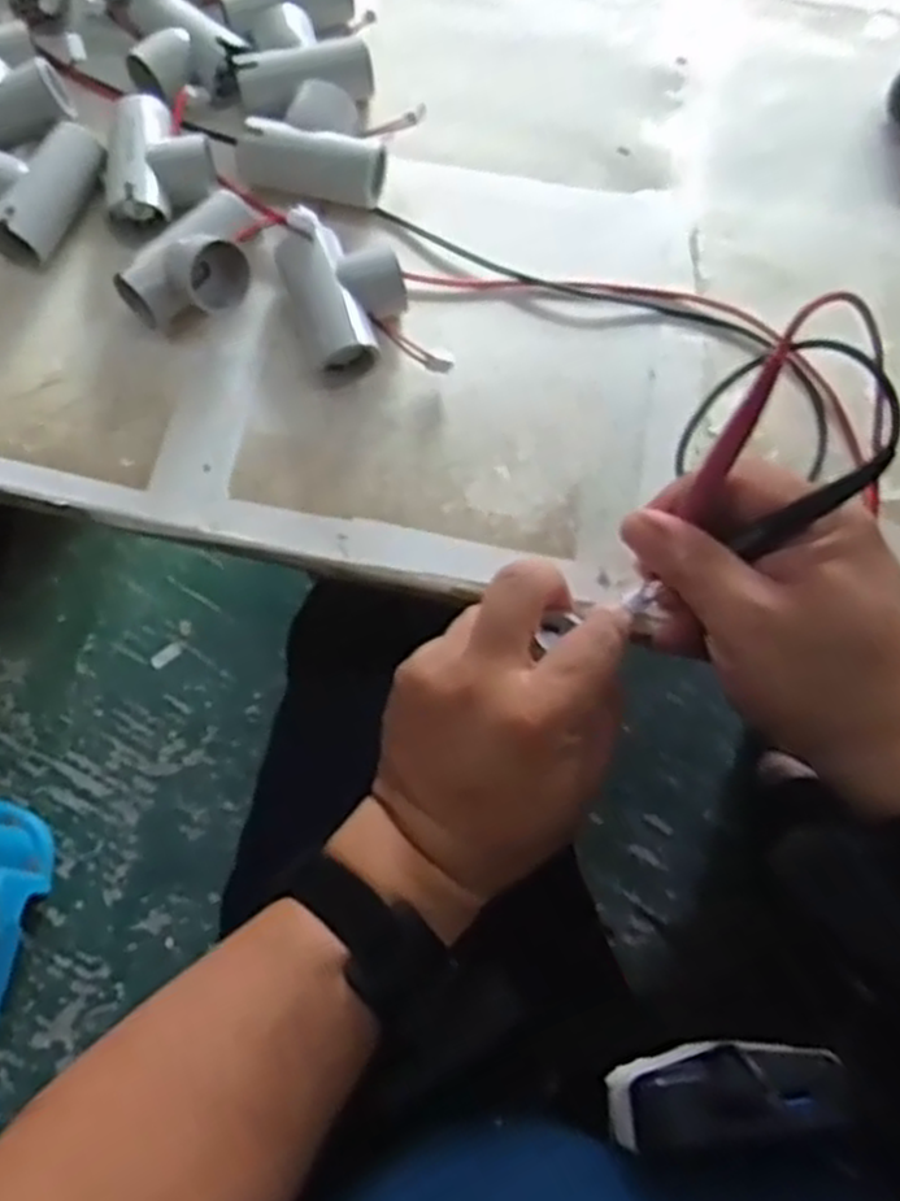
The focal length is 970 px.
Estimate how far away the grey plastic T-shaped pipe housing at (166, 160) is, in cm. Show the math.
Edge pixels: (149, 95), (149, 226)
Real size ≈ 6.9 cm
Apparent size = 226 - 95 = 131 px
Depth = focal length · real size / apparent size = 970 · 6.9 / 131 = 51.1 cm
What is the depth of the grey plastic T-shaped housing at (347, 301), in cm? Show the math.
Edge pixels: (316, 215), (316, 373)
Real size ≈ 7.7 cm
Apparent size = 373 - 215 = 158 px
Depth = focal length · real size / apparent size = 970 · 7.7 / 158 = 47.3 cm
